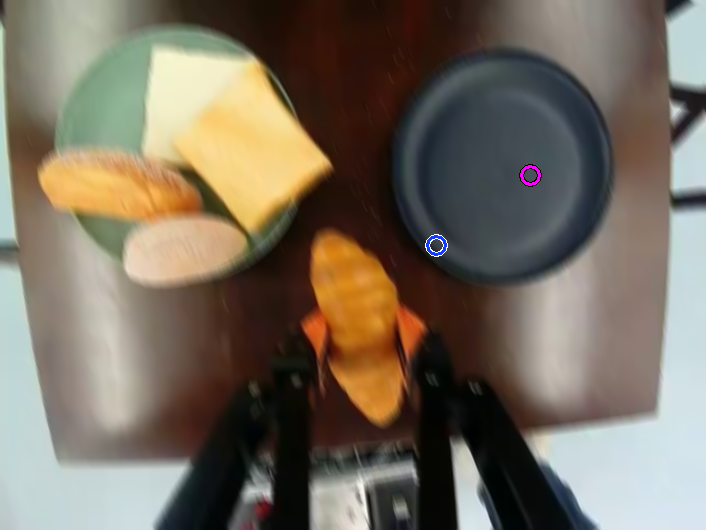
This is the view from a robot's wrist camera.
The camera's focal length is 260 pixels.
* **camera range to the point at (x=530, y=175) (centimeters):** 30.8
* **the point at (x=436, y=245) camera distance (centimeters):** 30.4
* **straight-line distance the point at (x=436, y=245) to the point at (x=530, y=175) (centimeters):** 14.1
